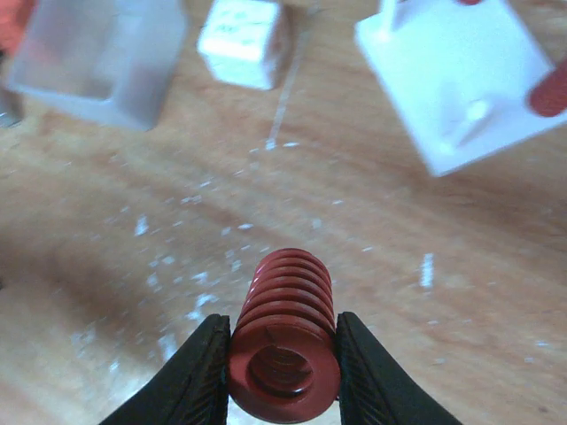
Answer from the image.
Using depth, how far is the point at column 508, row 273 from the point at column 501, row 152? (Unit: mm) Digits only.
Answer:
99
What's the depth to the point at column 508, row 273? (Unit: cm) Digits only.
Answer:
26.4
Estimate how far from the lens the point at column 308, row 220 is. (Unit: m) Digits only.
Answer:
0.298
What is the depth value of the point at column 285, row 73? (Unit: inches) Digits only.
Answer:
13.1
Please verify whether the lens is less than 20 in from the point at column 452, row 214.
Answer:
Yes.
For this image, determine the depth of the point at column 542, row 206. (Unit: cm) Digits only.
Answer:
27.1
